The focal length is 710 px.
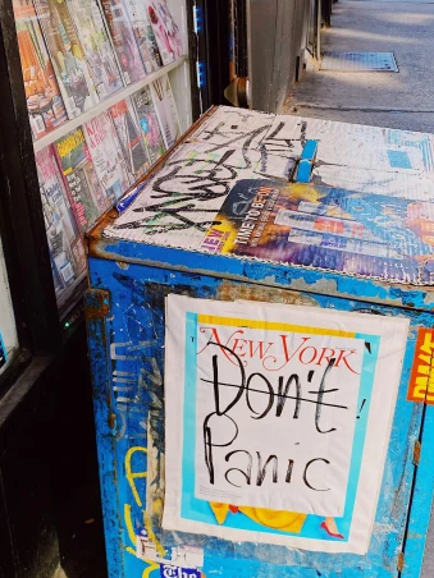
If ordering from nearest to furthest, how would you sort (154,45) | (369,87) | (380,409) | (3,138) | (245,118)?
(380,409)
(3,138)
(245,118)
(154,45)
(369,87)

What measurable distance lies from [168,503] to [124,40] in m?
1.91

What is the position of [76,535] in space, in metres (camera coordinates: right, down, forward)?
(-0.43, 0.75, 2.17)

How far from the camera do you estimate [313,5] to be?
865 cm

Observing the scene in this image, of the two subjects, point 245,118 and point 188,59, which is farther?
point 188,59

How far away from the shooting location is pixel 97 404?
1.52 metres

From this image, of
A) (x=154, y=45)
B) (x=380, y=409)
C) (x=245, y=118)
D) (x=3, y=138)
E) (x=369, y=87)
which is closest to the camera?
(x=380, y=409)

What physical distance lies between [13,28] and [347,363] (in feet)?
3.52

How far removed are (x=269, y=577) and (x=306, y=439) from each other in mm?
385

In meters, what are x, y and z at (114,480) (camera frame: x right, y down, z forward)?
(-0.22, 0.42, 1.56)

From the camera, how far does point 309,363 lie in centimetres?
134

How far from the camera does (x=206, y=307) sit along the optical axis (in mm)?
1341

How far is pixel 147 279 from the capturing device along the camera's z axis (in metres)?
1.35

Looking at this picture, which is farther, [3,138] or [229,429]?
[3,138]

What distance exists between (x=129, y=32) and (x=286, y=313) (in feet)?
6.26

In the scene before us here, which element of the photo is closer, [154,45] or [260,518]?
[260,518]

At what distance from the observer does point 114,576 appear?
5.48ft

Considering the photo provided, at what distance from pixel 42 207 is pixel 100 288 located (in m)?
0.66

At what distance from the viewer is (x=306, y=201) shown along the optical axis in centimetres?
151

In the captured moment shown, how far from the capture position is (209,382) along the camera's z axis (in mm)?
1401

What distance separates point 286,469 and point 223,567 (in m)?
0.32

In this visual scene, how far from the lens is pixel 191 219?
140 cm

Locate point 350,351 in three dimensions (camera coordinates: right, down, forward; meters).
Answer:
(0.25, 0.12, 1.31)
